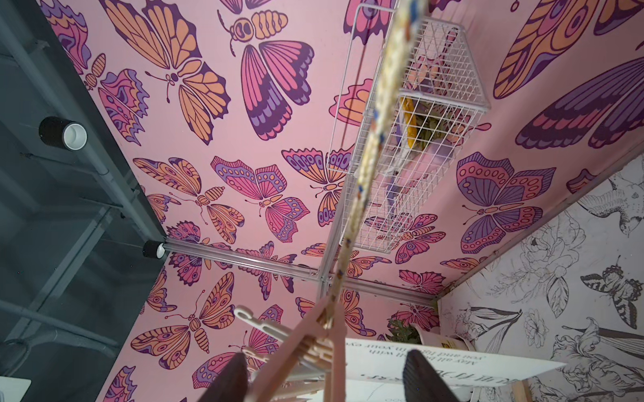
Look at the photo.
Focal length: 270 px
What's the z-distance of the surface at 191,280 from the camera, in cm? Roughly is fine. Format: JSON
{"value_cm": 90}
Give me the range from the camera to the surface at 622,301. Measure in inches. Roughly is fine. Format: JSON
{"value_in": 15}
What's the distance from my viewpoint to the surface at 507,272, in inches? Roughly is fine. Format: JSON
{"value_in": 24}
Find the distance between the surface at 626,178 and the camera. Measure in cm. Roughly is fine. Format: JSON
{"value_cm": 42}
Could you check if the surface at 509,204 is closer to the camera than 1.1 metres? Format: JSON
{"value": true}
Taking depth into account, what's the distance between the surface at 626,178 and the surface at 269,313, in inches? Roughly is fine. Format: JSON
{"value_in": 34}
